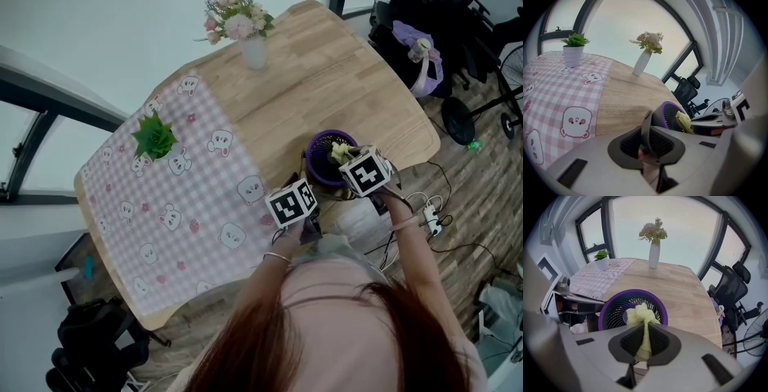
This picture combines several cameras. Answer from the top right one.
How much more distant than point [671, 136] is point [600, 82]? Answer in a sentence.
Point [600, 82] is 12.9 centimeters farther back.

Which of point [601, 109] and point [612, 76] is at the greater distance from the camera? Tell me briefly.
Looks like point [612, 76].

quick q: point [642, 103] under 11 centimeters from the cam? (Y/N)
N

What distance is point [650, 52] from the camera at? Answer in a sentence.
I'd say 32.3 centimeters.

Distance, point [612, 76] to point [600, 82]? Answer in a sentence.
It comes to 8.0 centimeters.

